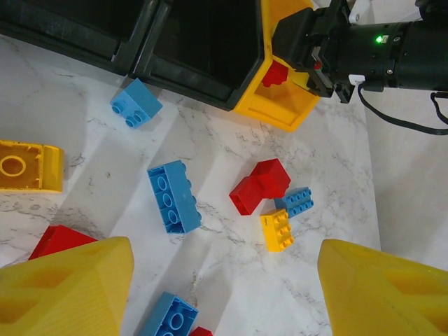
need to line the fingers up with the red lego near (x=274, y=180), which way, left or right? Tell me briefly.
Right, no doubt.
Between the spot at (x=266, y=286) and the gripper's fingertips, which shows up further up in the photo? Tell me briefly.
In the photo, the gripper's fingertips appear further up.
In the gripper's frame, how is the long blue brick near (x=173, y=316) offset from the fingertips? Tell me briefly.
Go 0.045 metres left, 0.155 metres down and 0.071 metres forward.
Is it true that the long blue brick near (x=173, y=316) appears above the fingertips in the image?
No.
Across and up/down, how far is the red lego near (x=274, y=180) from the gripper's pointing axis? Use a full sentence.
It's 0.058 metres right and 0.106 metres down in the gripper's frame.
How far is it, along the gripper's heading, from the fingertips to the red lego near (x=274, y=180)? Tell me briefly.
About 0.215 metres, forward only.
